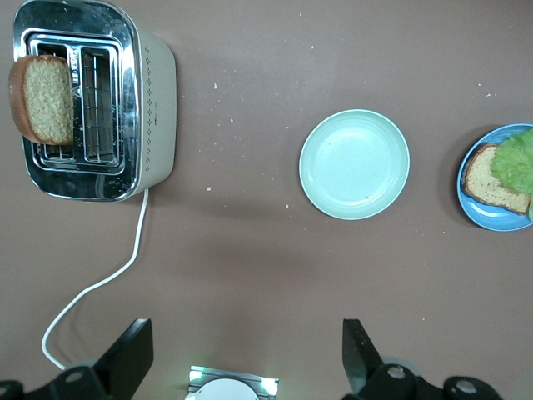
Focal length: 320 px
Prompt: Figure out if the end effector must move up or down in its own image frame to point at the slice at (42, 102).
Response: Up

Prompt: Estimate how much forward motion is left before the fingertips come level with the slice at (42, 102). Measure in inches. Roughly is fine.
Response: 9 inches

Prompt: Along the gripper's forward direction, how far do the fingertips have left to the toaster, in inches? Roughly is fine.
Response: 10 inches

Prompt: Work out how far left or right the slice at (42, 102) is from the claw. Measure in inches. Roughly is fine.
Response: 10 inches left

